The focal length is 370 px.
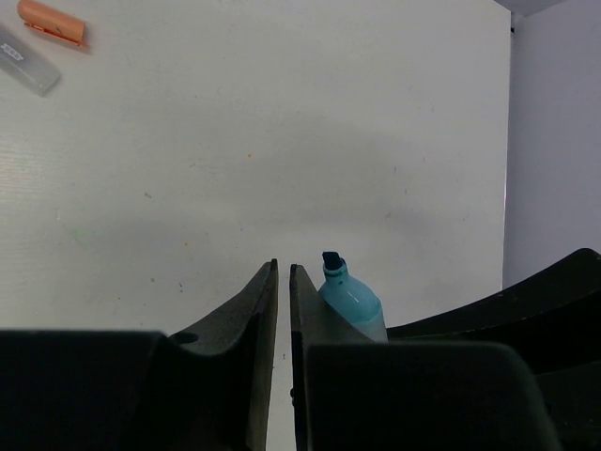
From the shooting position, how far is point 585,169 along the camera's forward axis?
0.61m

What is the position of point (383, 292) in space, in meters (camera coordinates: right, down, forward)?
(0.114, 0.087, 0.496)

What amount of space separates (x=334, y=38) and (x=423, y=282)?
1.157 feet

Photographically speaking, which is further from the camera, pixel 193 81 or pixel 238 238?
pixel 238 238

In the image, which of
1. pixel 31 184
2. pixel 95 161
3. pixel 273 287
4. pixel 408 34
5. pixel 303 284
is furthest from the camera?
pixel 408 34

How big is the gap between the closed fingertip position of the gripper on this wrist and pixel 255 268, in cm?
24.3

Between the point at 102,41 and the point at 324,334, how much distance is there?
32.6 centimetres

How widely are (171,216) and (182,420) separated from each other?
30.2 centimetres

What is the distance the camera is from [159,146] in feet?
1.07

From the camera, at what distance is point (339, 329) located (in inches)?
3.25

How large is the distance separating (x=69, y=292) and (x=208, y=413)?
292 millimetres

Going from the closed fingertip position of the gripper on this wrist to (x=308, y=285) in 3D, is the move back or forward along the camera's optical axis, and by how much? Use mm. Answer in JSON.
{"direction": "back", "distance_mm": 34}

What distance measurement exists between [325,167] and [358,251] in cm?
11.5

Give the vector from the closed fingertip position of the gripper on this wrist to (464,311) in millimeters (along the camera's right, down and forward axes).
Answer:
(72, 16, -3)

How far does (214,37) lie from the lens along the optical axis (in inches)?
13.74

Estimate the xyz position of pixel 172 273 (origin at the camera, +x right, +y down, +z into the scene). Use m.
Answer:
(-0.118, 0.043, 0.340)

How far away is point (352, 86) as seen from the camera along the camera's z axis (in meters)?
0.45

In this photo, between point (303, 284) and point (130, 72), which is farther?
point (130, 72)

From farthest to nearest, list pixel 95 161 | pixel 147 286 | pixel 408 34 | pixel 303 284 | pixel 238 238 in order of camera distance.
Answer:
1. pixel 408 34
2. pixel 238 238
3. pixel 147 286
4. pixel 95 161
5. pixel 303 284

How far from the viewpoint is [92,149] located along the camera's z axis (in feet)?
0.98

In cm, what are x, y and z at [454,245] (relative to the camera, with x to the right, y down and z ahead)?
(24.4, 2.8, 57.8)

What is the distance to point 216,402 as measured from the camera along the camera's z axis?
0.06 m

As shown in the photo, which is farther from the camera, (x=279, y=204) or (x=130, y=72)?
(x=279, y=204)

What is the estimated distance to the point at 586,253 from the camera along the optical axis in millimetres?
136

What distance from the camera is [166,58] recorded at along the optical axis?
1.071ft

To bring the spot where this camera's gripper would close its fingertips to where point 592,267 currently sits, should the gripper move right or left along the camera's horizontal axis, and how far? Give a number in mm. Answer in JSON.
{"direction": "right", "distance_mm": 112}

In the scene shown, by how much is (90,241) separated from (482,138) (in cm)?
58.7
